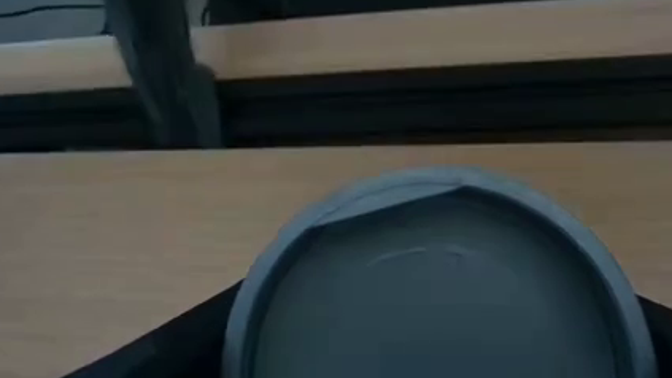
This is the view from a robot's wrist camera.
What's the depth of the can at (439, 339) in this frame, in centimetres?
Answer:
around 7.7cm
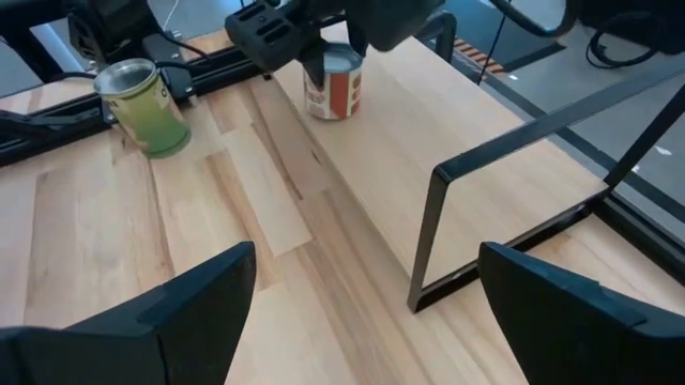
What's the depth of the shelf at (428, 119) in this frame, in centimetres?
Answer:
around 37.7cm
